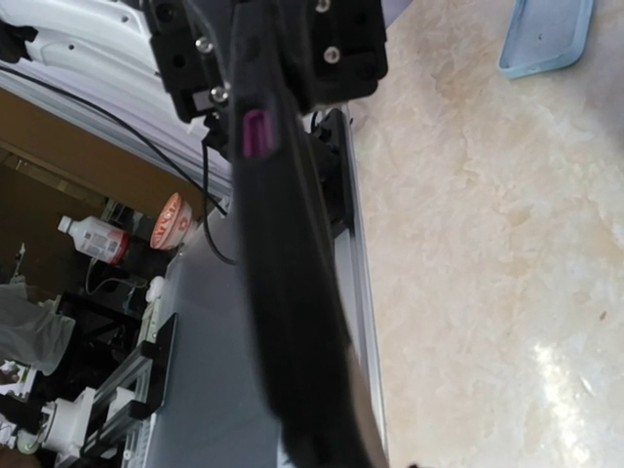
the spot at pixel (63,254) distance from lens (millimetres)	4482
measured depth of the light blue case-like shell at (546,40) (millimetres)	346
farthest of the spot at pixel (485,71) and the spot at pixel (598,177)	spot at pixel (485,71)
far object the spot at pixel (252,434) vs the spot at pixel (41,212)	spot at pixel (41,212)
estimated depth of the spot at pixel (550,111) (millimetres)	321
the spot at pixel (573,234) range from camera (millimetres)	269
